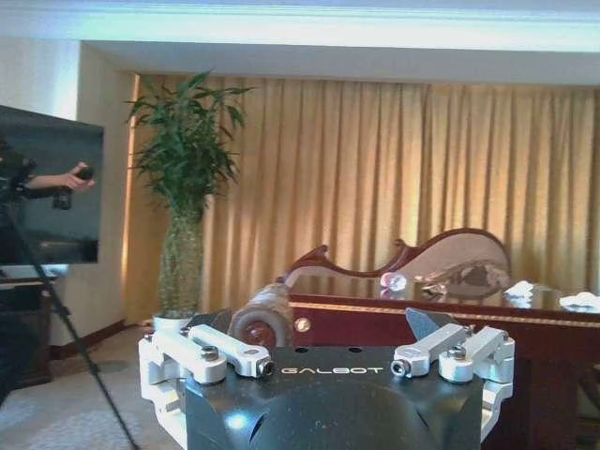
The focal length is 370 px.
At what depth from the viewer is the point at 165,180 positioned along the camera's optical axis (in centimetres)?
256.8

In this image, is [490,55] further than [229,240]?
No

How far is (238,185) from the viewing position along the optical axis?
3313mm

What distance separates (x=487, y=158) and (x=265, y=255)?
7.023 ft

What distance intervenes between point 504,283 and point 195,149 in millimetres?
2260

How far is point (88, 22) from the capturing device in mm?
2579

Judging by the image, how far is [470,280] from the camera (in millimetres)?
2395

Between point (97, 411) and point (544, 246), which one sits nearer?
point (97, 411)

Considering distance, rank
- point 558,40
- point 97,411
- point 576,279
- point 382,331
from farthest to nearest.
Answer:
1. point 576,279
2. point 558,40
3. point 97,411
4. point 382,331

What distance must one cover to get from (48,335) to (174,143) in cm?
144.6

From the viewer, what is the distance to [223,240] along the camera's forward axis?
10.922ft

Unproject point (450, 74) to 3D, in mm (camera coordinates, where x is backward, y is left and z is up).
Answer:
(-2928, -1192, 1241)

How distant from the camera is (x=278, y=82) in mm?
3323

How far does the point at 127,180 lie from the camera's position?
10.898 feet

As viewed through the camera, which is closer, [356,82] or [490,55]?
[490,55]

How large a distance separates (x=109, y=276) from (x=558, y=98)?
418.5cm

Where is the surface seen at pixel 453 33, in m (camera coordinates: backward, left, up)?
(-2.441, -1.015, 1.312)

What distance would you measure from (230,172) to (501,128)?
2.39 meters

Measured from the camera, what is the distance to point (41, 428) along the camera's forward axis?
1767mm

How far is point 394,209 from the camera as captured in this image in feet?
10.65

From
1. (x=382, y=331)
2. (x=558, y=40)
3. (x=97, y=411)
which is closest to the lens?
(x=382, y=331)

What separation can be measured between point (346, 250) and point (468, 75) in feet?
5.70

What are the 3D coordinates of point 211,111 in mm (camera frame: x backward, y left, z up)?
(-2719, 664, 877)
